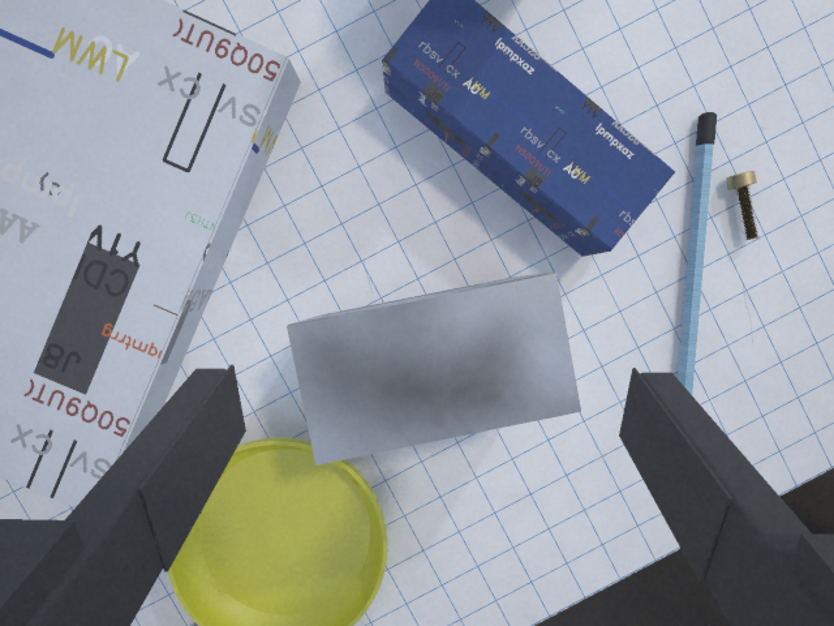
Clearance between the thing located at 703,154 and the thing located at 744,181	0.3 inches
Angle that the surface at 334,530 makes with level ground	0°
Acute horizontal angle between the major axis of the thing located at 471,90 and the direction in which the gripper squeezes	39°
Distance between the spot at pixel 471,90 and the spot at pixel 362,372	4.7 inches
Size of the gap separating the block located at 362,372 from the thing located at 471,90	1.1 inches
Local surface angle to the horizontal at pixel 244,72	0°
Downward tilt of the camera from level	87°
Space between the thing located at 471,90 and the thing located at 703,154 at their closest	1.0 inches
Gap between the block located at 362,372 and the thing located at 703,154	2.7 inches
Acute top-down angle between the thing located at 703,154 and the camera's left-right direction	87°
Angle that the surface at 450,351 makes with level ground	0°
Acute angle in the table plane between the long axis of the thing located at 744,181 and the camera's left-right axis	77°
